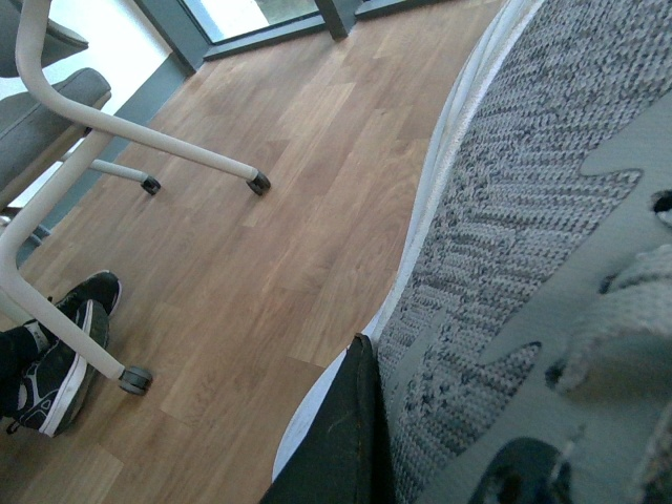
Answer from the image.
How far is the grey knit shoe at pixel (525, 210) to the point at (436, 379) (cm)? 3.2 centimeters.
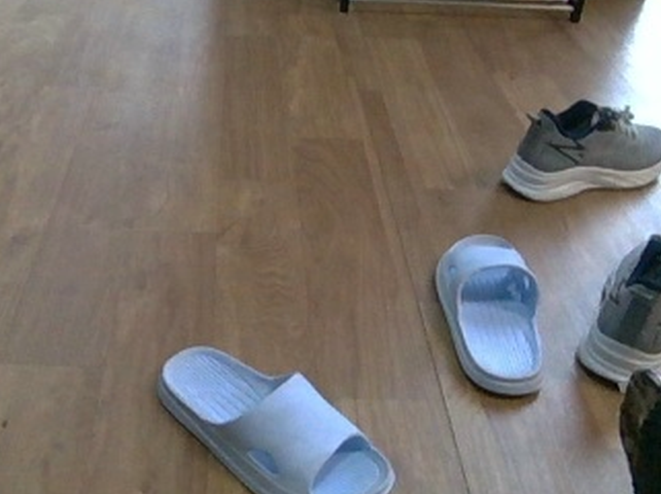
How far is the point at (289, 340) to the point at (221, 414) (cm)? 14.2 centimeters.
